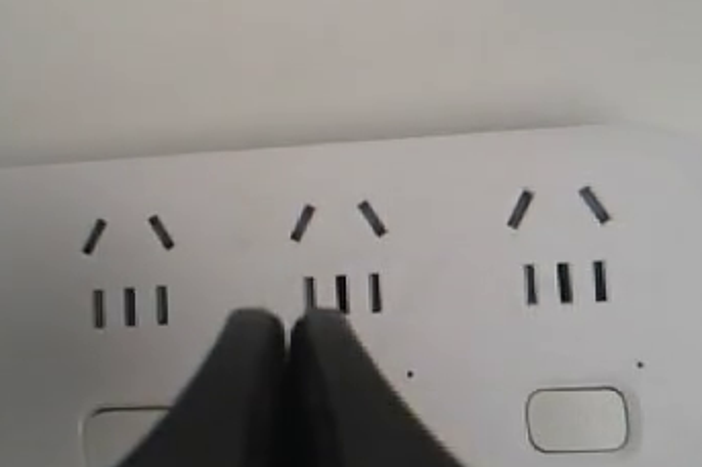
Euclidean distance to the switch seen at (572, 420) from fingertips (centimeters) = 8.8
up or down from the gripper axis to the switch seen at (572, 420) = down
